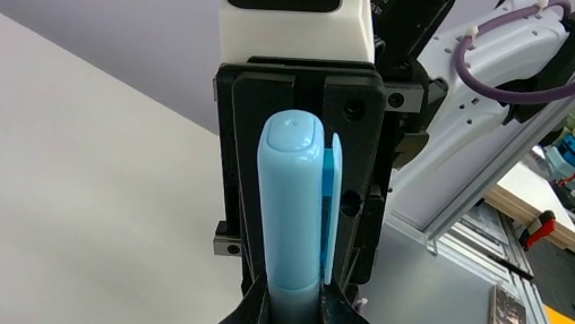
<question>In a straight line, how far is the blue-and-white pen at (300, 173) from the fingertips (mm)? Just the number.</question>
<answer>64</answer>
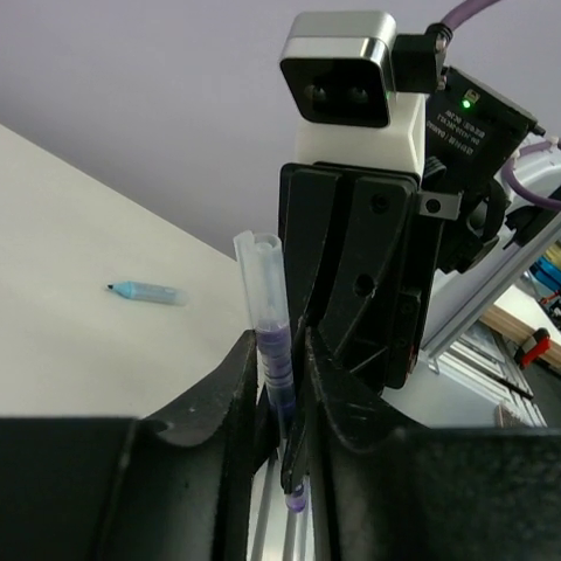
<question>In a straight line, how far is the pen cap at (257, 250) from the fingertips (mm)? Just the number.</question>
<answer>39</answer>
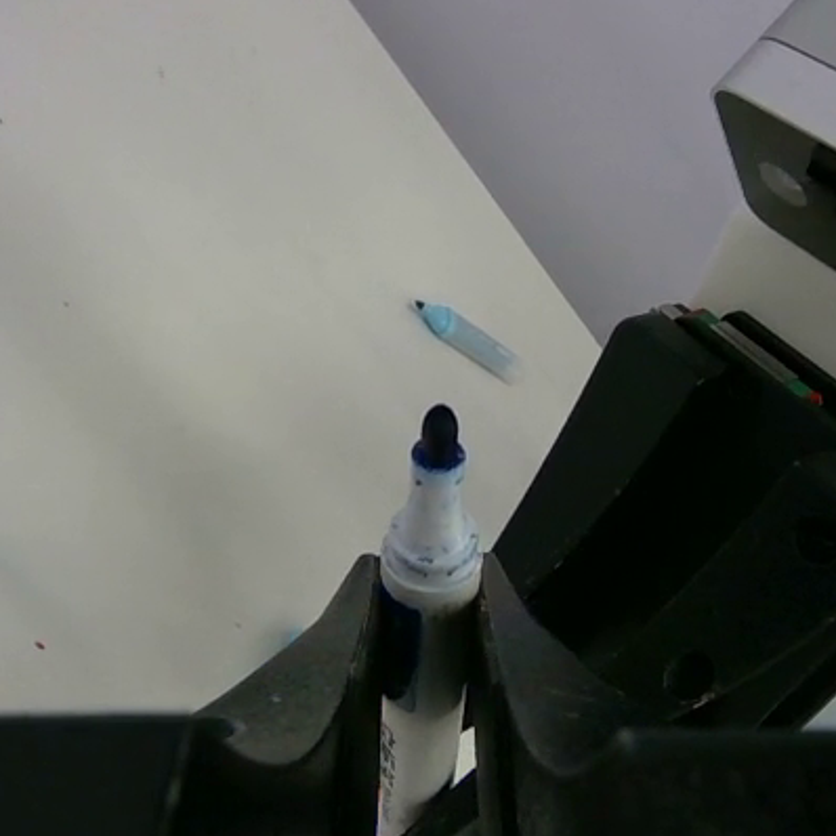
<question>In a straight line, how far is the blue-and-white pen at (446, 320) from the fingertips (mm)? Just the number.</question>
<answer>424</answer>
